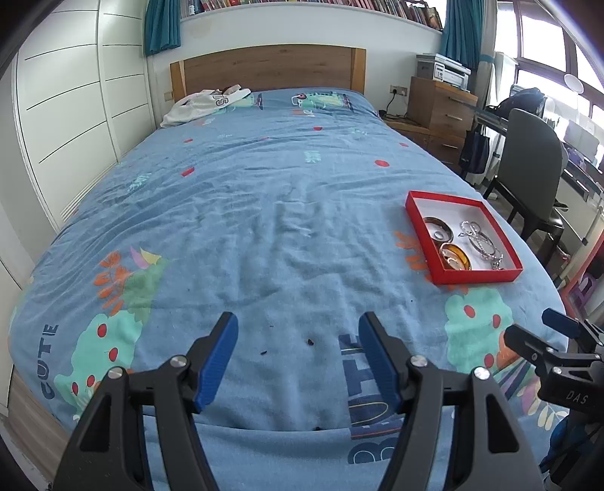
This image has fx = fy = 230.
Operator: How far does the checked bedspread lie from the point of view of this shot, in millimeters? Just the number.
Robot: not in the image
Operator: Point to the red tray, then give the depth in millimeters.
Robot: 473,275, 284 mm
